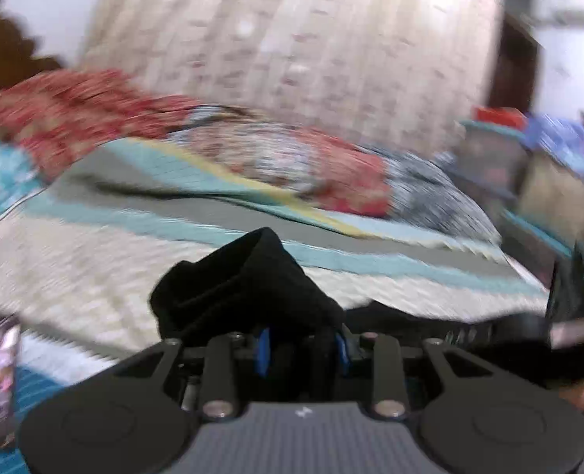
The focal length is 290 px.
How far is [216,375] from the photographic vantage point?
0.071 metres

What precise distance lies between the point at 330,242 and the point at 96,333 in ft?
1.544

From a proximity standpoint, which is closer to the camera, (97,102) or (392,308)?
(392,308)

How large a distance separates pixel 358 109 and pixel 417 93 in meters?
0.347

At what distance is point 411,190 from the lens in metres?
0.835

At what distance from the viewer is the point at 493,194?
1.002m

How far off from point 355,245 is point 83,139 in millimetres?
760

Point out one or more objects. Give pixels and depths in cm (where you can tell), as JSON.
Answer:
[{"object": "black pants", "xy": [242, 286]}, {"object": "red patterned quilt", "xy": [297, 162], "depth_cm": 71.8}, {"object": "phone", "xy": [0, 372]}, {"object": "striped bedspread", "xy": [101, 267], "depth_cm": 31.6}]

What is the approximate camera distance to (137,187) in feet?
1.933

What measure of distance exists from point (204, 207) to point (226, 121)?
0.435 m

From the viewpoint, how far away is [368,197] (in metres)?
0.773

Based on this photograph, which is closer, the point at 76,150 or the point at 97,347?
the point at 97,347

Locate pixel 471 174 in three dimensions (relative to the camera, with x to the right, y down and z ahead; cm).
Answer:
(85.1, -31.2, 119.0)

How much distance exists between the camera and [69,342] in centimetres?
19.7

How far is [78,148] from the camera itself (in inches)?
23.32

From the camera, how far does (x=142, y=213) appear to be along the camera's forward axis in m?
0.514

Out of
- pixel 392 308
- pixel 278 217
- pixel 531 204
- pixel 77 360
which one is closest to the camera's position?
pixel 77 360

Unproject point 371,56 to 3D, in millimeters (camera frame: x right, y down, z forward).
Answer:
(369, -880, 1178)
